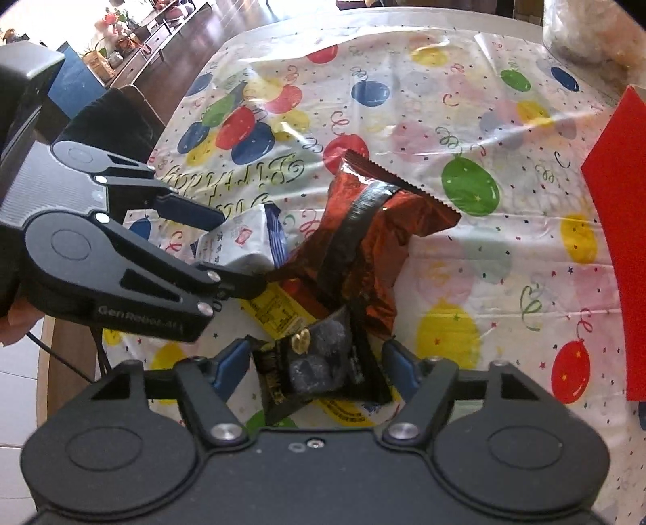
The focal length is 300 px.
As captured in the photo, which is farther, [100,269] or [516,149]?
[516,149]

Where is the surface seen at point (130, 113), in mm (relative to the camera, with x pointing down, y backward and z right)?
(-310, -432, -358)

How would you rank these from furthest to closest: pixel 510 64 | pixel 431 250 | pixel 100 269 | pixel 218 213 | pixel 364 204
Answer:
pixel 510 64 → pixel 218 213 → pixel 431 250 → pixel 364 204 → pixel 100 269

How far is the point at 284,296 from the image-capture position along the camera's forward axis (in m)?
0.189

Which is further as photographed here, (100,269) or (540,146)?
(540,146)

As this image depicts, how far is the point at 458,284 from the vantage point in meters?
0.179

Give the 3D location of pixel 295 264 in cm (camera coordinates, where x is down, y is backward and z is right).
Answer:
(-0.6, -16.9, -1.2)

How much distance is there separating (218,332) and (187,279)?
0.273 ft

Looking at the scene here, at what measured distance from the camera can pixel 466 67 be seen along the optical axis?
0.815 feet

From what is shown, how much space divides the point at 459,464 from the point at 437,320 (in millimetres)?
139

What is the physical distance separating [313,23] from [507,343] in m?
0.483

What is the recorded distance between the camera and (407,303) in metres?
0.182

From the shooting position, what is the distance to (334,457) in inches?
1.97

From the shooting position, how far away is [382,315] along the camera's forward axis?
0.514 feet

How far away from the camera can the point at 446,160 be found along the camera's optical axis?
0.210m

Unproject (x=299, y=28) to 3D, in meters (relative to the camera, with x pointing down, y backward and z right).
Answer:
(-0.376, -0.343, -0.027)

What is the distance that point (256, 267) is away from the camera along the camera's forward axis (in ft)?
0.606

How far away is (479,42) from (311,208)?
342 mm

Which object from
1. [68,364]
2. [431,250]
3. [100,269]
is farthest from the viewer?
[68,364]

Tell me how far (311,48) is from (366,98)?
5.56 inches

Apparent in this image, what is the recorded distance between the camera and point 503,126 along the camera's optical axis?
21.2cm

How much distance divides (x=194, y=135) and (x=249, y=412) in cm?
28.0
